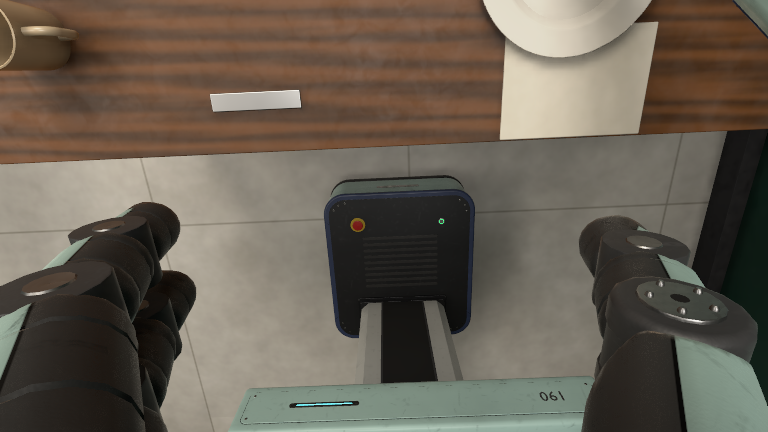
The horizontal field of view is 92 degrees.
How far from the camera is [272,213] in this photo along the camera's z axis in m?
1.461

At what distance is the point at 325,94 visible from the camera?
574 millimetres

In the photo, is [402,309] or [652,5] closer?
[652,5]

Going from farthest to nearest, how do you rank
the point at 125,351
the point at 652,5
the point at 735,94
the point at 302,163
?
the point at 302,163, the point at 735,94, the point at 652,5, the point at 125,351

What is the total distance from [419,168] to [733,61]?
0.930 metres

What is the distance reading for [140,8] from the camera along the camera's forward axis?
1.754 ft

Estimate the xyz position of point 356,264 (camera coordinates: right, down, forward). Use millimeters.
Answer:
(-92, 163, 1247)

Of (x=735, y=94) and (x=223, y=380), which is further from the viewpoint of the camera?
(x=223, y=380)

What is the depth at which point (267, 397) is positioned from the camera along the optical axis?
527 millimetres

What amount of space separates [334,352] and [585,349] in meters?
1.136

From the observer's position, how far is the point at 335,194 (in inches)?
47.69

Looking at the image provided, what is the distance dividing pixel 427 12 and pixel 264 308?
1401mm

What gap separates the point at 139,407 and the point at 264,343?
69.60 inches

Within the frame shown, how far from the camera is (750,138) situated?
1275 mm

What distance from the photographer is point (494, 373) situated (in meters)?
1.727

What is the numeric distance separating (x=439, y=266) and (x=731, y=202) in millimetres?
1104

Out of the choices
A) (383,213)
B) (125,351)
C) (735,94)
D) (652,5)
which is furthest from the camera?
(383,213)

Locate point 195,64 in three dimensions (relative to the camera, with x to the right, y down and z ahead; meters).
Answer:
(-0.284, -0.228, 0.560)

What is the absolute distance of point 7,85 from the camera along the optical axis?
0.570m

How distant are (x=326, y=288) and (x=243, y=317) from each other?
0.397 metres

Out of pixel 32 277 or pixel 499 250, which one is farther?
pixel 499 250

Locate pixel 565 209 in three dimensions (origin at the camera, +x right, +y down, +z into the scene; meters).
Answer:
(0.711, -0.025, 1.456)

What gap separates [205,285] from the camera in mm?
1569
